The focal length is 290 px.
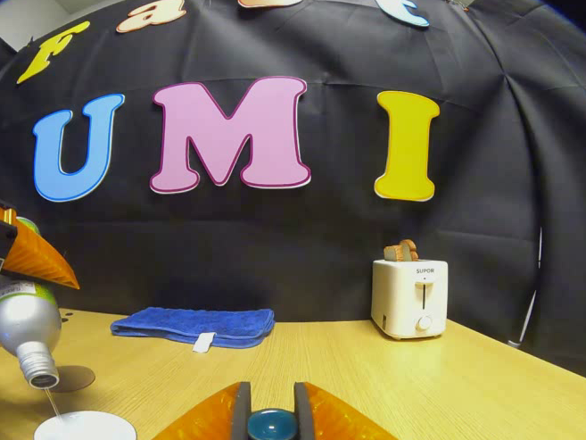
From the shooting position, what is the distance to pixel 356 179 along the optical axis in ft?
2.237

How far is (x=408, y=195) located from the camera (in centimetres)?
67.5

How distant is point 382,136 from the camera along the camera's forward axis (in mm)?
668

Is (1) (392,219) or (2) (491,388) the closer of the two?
(2) (491,388)

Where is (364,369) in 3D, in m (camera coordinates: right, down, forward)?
(0.117, 0.257, 0.377)

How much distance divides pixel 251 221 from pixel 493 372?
2.018ft

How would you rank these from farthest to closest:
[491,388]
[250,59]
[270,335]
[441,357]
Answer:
[250,59]
[270,335]
[441,357]
[491,388]

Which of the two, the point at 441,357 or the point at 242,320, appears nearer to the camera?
the point at 441,357

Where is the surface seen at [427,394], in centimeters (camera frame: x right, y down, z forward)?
(17.9, 23.8, 26.9)

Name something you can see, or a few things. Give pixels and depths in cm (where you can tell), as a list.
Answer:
- cup [84,438]
- folded blue towel [195,326]: 58.1 cm
- blue teacup lid [272,425]: 8.4 cm
- white toaster [409,297]: 49.6 cm
- bottle [25,318]

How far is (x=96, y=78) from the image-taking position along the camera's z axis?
0.621m

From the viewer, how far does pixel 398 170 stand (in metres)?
0.668

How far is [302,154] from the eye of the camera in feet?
2.215

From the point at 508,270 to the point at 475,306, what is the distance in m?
0.147

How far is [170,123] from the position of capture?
25.79 inches

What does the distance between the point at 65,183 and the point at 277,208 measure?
0.617 metres

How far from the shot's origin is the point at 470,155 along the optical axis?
2.101 ft

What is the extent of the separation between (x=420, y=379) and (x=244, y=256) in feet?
1.656
